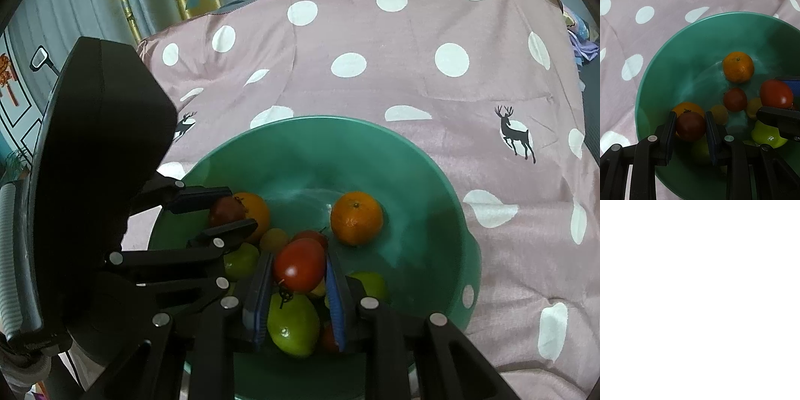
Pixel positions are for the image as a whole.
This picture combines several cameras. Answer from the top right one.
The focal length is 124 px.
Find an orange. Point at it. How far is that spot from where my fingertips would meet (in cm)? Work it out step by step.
Where the fingertips would meet: at (691, 115), depth ≈ 13.1 cm
Orange: at (688, 107), depth ≈ 13.9 cm
Forward = object depth - fingertip depth = 13.9 - 13.1 = 0.8 cm
Right of the fingertips ≈ -0.3 cm
Down from the fingertips ≈ -0.7 cm
Straight-line distance = √(forward² + right² + down²) = √(0.8² + (-0.3)² + (-0.7)²) = 1.1 cm
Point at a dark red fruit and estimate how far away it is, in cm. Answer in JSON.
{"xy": [691, 126], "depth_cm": 10.2}
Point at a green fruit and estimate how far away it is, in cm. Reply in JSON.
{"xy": [767, 136], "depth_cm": 10.2}
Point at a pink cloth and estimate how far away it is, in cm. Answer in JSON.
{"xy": [621, 29], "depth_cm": 33.7}
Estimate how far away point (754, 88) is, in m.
0.157
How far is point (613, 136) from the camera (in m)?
0.166
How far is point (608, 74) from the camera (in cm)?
28.1
